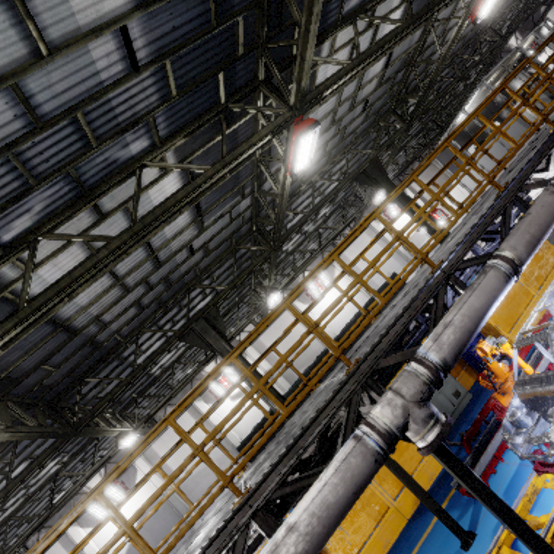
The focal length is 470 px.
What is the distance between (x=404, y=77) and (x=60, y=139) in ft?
43.5

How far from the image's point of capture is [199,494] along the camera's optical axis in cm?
2799

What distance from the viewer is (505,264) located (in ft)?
20.8

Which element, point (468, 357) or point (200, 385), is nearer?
point (200, 385)

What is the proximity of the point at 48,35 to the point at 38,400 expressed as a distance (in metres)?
10.6

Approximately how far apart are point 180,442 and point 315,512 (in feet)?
16.4

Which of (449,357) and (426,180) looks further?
(426,180)

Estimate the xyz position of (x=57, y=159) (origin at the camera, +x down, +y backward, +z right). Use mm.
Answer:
(-1708, -6983, -3023)

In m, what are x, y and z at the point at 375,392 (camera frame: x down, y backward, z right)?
(1.50, -6.31, 1.35)

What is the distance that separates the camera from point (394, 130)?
2161cm

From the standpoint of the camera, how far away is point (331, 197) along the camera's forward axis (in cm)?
1666

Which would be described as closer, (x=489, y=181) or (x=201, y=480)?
(x=489, y=181)

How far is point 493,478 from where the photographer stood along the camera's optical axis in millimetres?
10309

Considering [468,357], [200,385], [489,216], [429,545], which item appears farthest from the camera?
[468,357]

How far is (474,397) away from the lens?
1488 centimetres

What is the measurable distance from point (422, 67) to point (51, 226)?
1507 centimetres

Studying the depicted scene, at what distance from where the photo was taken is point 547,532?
284 inches

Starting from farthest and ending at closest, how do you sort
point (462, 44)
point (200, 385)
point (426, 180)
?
point (426, 180), point (462, 44), point (200, 385)

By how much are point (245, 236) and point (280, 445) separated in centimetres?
981

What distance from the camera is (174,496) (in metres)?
27.7

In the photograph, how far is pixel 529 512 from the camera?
836 cm

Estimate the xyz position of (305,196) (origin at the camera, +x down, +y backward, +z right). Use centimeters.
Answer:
(-330, -1843, 122)

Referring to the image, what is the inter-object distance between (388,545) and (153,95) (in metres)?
12.1
